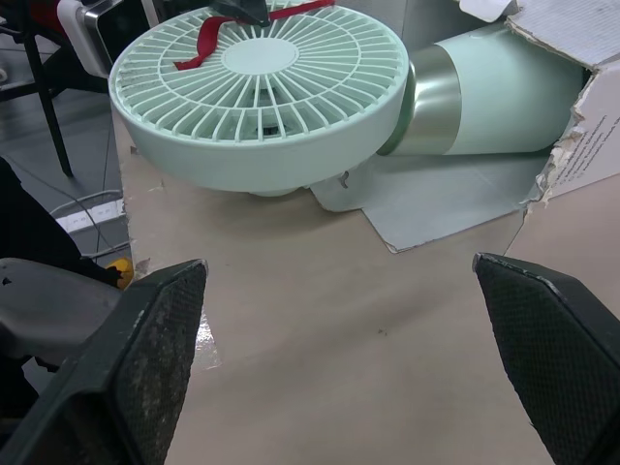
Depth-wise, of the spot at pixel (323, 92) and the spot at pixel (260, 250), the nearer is the spot at pixel (323, 92).
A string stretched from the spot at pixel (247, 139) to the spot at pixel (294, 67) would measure 53 millimetres.
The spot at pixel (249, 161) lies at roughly 148 millimetres from the camera.
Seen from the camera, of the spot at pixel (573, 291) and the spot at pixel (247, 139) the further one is the spot at pixel (247, 139).
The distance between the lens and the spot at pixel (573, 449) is 65 millimetres.
